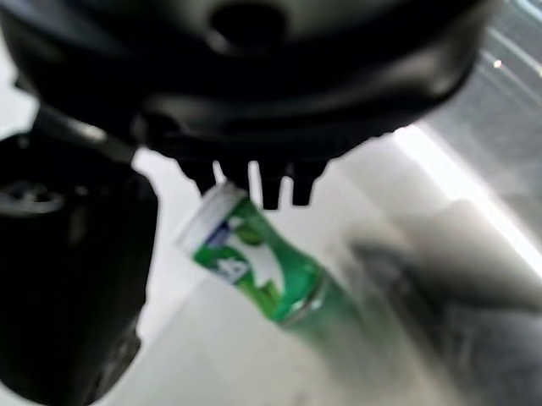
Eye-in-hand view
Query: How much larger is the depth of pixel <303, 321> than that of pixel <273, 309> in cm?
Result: It's 4.5 centimetres farther away.
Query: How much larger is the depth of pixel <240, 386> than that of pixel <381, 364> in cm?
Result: It's 3.0 centimetres farther away.
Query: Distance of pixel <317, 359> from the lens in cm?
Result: 15.0 centimetres, roughly.
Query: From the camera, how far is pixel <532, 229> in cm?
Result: I'd estimate 13.5 centimetres.
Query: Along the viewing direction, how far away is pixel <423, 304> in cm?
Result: I'd say 14.0 centimetres.
